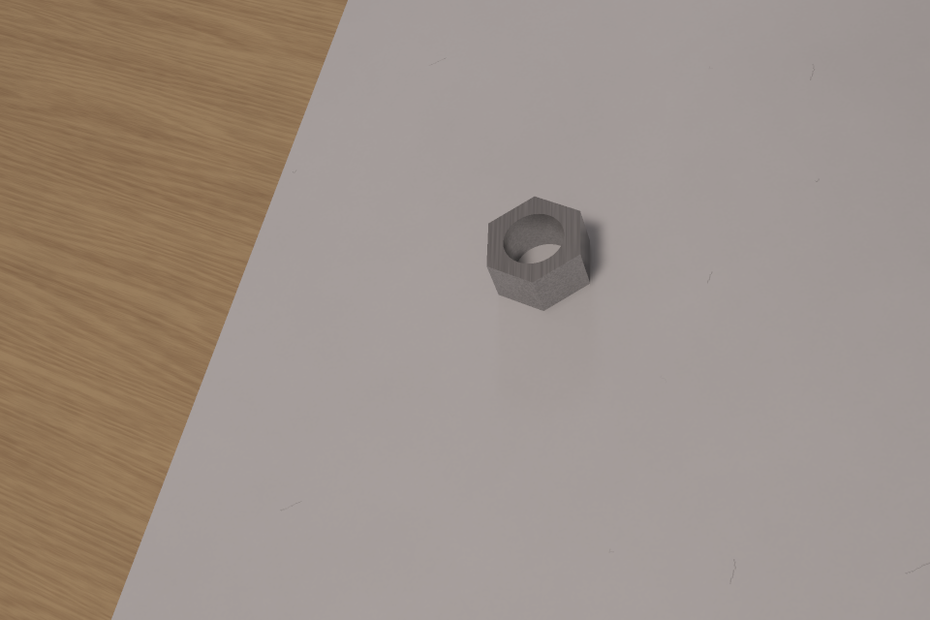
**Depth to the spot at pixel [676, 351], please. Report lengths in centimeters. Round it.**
30 centimeters.

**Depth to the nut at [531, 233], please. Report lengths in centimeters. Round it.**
32 centimeters.

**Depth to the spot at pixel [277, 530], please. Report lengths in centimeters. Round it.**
30 centimeters.

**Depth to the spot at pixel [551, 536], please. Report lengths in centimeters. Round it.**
29 centimeters.

